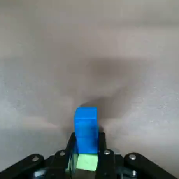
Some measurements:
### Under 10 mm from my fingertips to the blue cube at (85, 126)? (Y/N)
N

